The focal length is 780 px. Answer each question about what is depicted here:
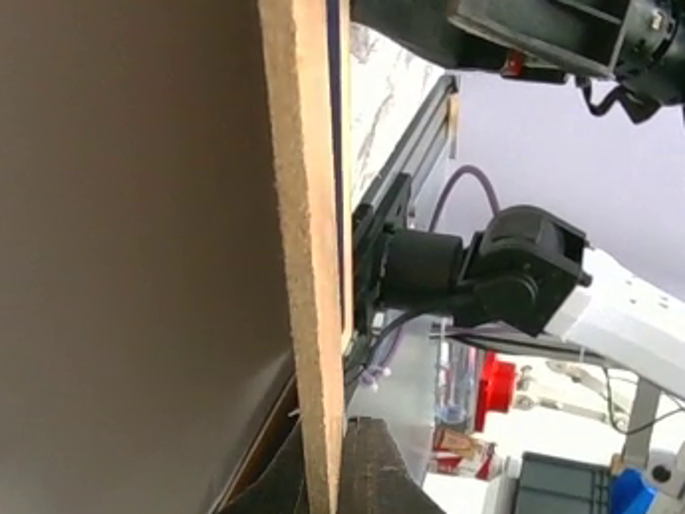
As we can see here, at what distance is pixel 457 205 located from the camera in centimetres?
89.5

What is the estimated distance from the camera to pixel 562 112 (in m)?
0.805

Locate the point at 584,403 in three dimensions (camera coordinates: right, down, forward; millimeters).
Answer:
(494, 299, 1542)

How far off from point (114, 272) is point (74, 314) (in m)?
0.023

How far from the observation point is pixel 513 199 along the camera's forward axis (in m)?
0.868

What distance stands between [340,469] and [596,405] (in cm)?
152.7

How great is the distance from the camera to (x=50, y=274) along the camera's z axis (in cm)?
22.3

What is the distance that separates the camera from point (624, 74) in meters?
0.440

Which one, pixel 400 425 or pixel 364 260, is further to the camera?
pixel 400 425

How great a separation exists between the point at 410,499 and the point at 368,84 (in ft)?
1.472

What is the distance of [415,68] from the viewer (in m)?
0.659

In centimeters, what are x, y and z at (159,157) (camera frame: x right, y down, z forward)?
(-6.2, -3.3, 27.4)

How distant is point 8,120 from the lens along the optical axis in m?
0.200

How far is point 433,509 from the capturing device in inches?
3.68

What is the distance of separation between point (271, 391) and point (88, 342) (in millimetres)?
183

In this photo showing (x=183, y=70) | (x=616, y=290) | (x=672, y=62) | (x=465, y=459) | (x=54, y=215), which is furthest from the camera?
(x=465, y=459)

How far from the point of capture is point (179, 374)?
31.0cm

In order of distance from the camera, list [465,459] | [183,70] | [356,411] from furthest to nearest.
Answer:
[465,459] > [356,411] > [183,70]

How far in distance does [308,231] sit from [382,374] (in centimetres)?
59.4

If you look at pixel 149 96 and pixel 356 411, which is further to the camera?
pixel 356 411

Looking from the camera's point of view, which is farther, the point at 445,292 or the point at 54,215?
the point at 445,292

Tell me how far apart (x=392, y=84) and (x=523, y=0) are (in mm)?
249

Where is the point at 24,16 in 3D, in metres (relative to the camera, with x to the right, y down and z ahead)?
(-0.078, -0.059, 0.202)
